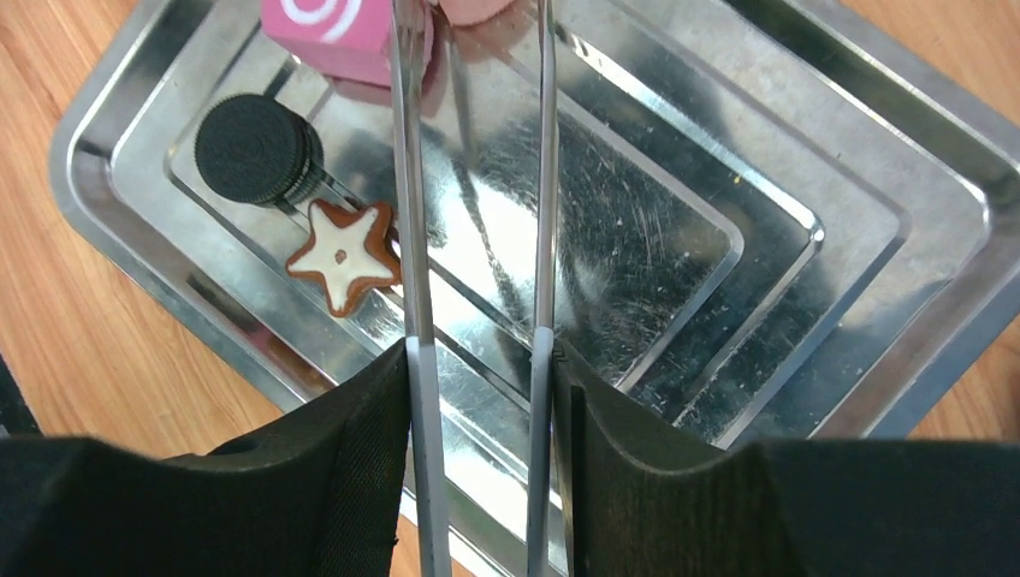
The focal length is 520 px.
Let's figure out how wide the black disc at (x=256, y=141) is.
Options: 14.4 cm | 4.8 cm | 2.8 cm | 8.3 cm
4.8 cm

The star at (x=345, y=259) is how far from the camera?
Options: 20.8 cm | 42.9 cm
20.8 cm

